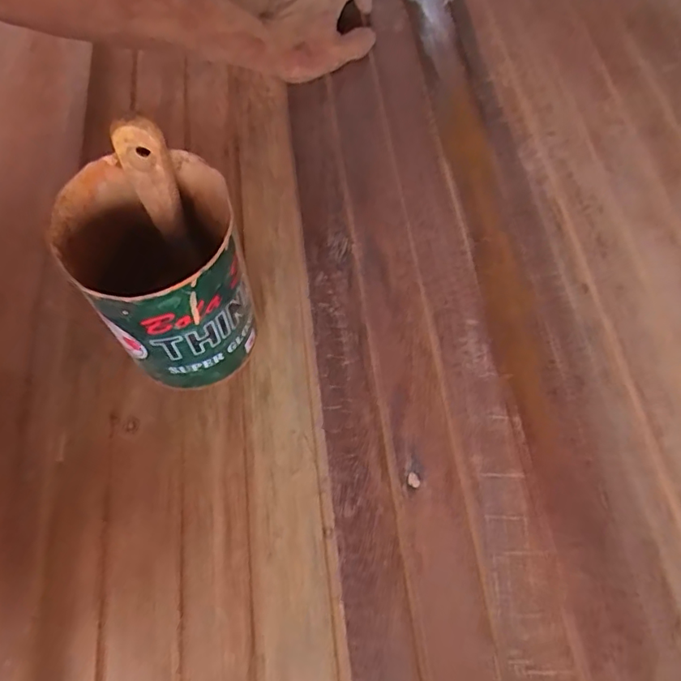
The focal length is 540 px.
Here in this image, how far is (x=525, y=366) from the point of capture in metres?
0.416

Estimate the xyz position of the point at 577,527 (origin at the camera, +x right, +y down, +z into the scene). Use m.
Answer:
(0.164, 0.129, 0.370)

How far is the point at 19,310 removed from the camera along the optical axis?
412 millimetres

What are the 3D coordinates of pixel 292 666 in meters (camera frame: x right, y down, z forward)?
(-0.030, 0.200, 0.328)

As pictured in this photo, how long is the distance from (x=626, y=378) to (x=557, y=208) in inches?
6.41

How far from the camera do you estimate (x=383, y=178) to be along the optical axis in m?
0.493

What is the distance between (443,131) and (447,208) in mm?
93

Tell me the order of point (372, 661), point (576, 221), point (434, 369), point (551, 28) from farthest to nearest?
point (551, 28), point (576, 221), point (434, 369), point (372, 661)

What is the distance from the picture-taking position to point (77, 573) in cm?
34.3

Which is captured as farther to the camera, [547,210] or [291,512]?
[547,210]

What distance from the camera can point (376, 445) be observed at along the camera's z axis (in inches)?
15.27

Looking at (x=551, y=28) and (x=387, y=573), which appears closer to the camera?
(x=387, y=573)

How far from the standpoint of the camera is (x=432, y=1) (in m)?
0.605

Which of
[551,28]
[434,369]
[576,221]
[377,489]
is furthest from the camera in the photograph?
[551,28]

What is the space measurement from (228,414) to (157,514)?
8.1 cm

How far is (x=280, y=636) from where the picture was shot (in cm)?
33.6

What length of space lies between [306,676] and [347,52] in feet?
1.735

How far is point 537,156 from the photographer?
1.653 ft

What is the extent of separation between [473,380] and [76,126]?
425 millimetres

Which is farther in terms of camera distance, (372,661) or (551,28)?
(551,28)

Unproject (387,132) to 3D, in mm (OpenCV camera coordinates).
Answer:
(46, -207, 533)

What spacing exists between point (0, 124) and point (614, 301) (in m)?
0.580

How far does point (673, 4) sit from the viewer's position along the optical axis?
0.614 m
